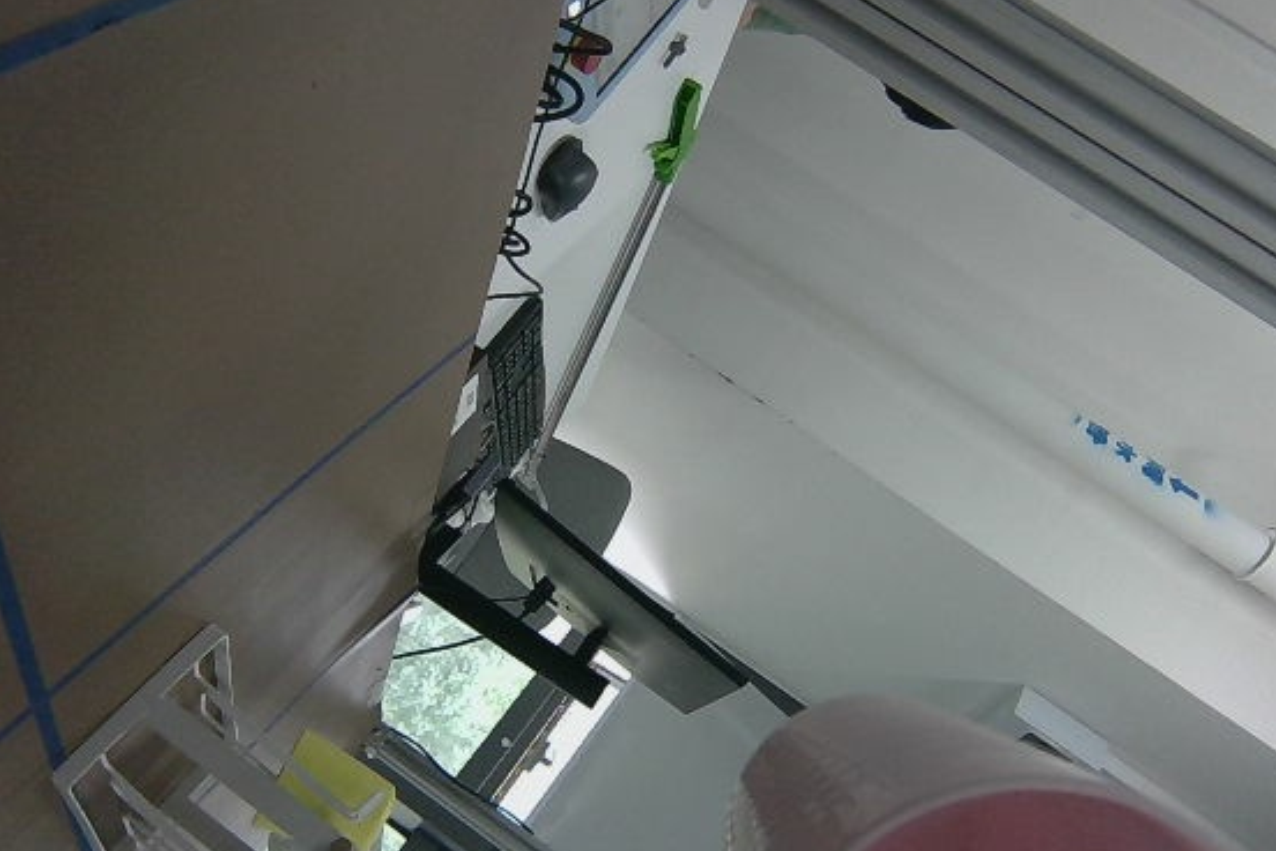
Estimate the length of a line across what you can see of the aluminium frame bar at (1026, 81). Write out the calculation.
Physical size ≈ 6.3 cm
Edges: (988, 144), (1062, 24)
Apparent size = √((1062 - 988)² + (144 - 24)²) = 141 px
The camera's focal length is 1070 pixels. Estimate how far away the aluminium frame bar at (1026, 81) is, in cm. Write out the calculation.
Distance = focal length × physical size / apparent size = 1070 × 6.3 / 141 = 47.8 cm
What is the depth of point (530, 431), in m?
1.58
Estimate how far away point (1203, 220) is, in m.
0.49
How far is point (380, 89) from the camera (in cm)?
51.3
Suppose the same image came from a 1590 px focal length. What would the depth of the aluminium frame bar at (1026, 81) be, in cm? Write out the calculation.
Distance = focal length × physical size / apparent size = 1590 × 6.3 / 141 = 71.0 cm
